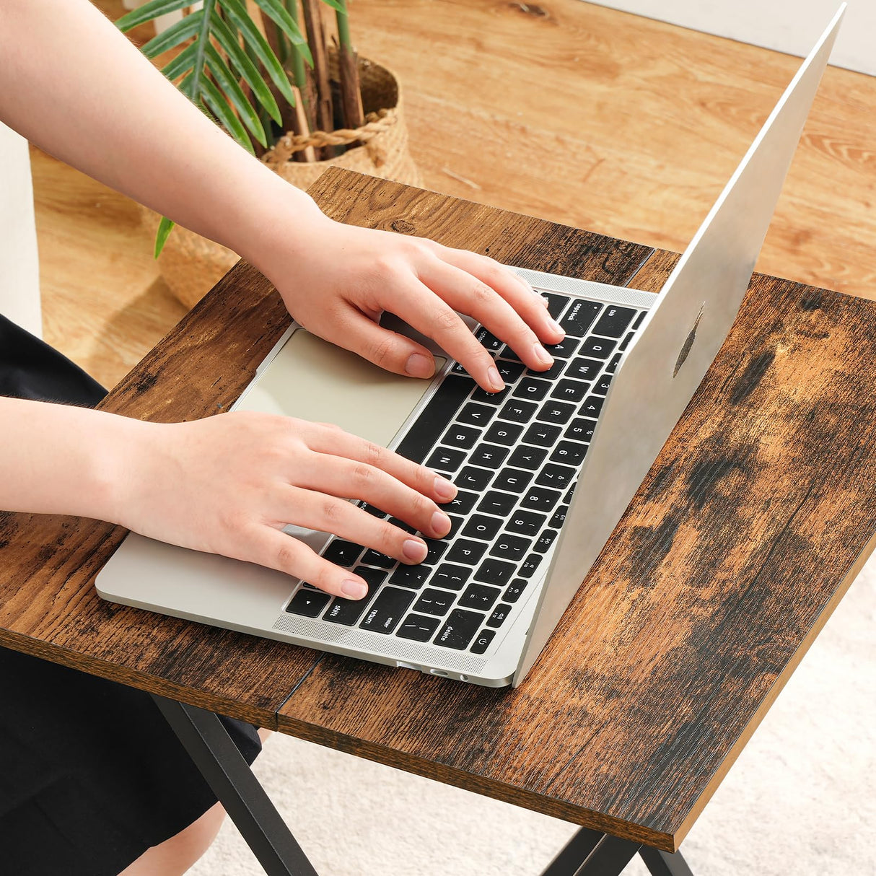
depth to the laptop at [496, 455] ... 89.4 cm
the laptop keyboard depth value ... 87.9 cm
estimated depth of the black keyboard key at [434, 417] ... 92.1 cm
